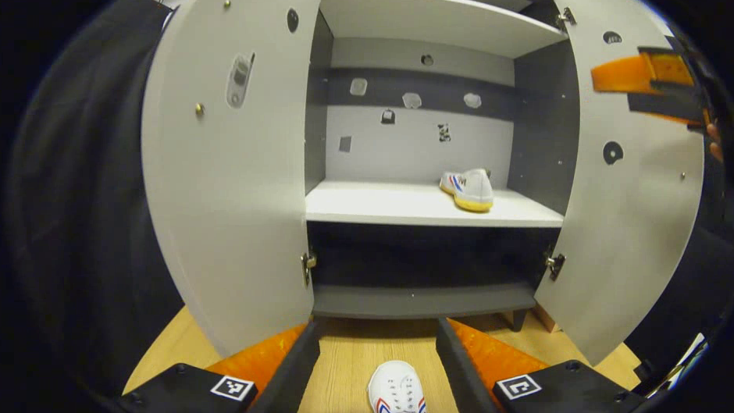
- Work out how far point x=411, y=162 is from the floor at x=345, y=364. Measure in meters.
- My estimate is 0.574 meters.
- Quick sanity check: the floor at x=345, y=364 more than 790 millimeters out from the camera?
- No
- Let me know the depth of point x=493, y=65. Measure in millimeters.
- 531 millimeters.
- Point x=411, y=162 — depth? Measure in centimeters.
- 64.7 centimeters from the camera.
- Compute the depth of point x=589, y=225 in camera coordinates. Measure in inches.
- The camera is 11.5 inches from point x=589, y=225.
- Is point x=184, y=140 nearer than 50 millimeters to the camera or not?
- No
